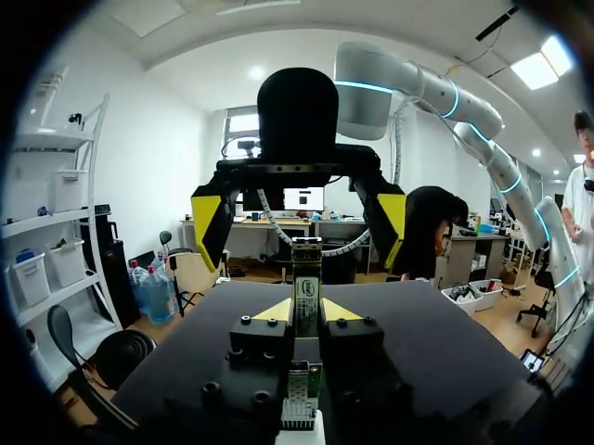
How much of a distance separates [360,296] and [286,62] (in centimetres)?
236.8

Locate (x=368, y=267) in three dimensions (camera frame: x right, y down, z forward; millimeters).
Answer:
(888, 585, 2674)

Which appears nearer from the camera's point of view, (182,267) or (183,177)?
(182,267)

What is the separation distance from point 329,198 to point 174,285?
7.683 ft

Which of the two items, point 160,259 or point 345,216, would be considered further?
point 345,216

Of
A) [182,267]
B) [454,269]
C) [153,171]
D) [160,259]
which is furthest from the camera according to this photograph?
[153,171]

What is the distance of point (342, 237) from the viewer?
2.83 meters

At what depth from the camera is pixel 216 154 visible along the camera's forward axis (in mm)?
3000

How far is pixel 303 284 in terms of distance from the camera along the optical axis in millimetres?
105

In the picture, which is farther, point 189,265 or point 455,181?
point 455,181

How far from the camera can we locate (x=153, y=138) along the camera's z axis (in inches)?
65.17

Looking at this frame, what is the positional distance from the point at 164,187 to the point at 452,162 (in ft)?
13.97

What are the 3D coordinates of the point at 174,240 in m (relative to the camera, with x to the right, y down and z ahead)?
(-1.832, 0.191, 2.259)

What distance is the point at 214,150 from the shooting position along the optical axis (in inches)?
117.57

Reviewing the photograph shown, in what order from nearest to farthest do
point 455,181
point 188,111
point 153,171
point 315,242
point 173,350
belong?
1. point 315,242
2. point 173,350
3. point 153,171
4. point 188,111
5. point 455,181

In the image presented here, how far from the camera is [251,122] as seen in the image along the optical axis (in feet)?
9.68

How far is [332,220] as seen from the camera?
2.48 metres

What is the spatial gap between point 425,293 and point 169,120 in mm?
3065

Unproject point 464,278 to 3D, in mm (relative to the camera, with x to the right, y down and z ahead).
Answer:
(1647, 539, 1486)

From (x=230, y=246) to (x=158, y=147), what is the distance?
187.8 cm

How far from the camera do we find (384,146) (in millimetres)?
2697

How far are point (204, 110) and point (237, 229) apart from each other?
220.5 cm

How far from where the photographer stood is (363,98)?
237 millimetres
